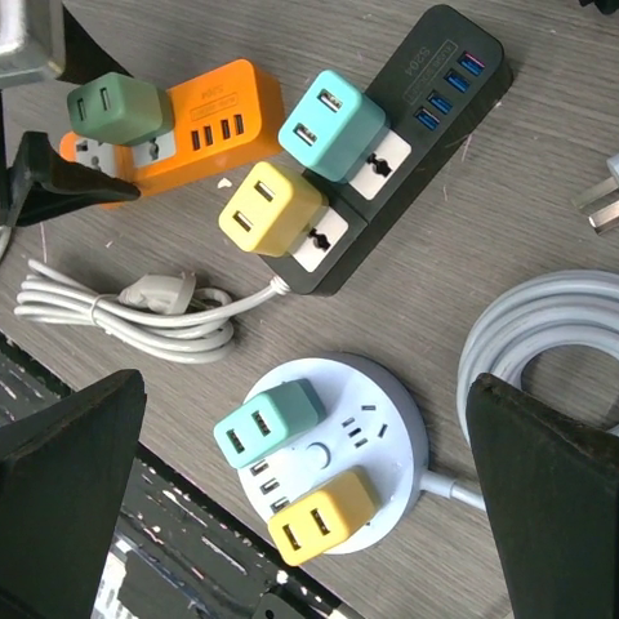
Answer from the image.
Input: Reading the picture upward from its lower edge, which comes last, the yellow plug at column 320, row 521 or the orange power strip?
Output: the orange power strip
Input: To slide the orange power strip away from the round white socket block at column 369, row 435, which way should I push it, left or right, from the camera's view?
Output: left
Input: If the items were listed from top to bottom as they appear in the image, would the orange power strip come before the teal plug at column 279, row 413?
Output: yes
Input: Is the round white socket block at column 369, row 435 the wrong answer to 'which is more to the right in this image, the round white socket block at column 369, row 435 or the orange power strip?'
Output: no
